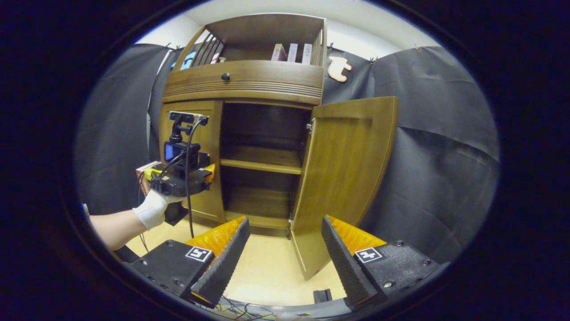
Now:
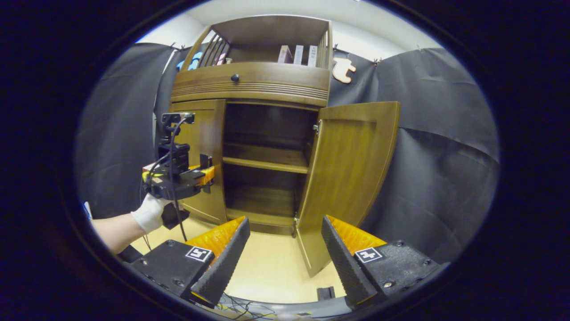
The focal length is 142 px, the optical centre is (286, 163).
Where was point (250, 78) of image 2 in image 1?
[242, 77]
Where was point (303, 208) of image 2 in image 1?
[297, 210]
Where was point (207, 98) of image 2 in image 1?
[200, 98]
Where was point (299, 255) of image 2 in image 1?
[294, 257]
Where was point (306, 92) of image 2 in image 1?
[299, 90]
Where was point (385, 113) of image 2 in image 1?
[381, 109]
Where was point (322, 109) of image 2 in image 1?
[315, 107]
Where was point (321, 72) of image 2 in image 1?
[315, 70]
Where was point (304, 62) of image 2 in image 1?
[298, 60]
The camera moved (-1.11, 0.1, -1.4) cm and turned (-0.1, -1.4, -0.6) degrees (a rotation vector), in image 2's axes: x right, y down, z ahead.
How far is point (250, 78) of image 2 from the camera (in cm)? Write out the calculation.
Same point in image 1: (242, 77)
Lens distortion: too large to triangulate
Depth by eye ≈ 35.0 cm
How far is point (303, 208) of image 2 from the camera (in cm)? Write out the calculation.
Same point in image 1: (297, 210)
Lens distortion: too large to triangulate
Depth by eye ≈ 50.4 cm
